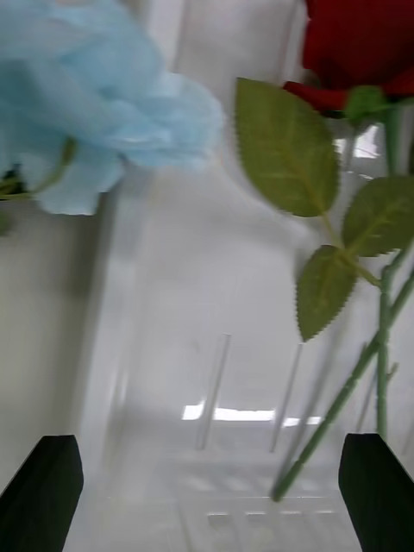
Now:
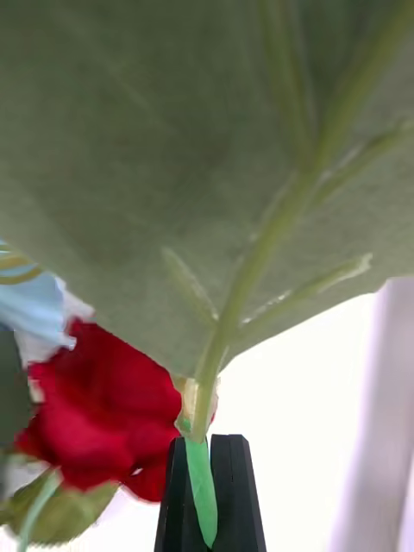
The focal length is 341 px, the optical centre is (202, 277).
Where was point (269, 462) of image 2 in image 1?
out of view
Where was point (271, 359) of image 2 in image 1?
out of view
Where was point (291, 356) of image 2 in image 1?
out of view
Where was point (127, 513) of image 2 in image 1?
out of view
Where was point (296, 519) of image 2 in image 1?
out of view
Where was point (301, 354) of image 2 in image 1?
out of view
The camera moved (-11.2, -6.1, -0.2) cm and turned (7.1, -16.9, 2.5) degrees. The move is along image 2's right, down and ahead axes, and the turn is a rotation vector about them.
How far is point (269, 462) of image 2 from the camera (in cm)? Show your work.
In image 1: out of view, so can't triangulate
Depth by eye ≈ 19.6 cm
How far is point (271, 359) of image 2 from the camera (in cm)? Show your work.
In image 1: out of view, so can't triangulate
Depth by eye ≈ 19.3 cm
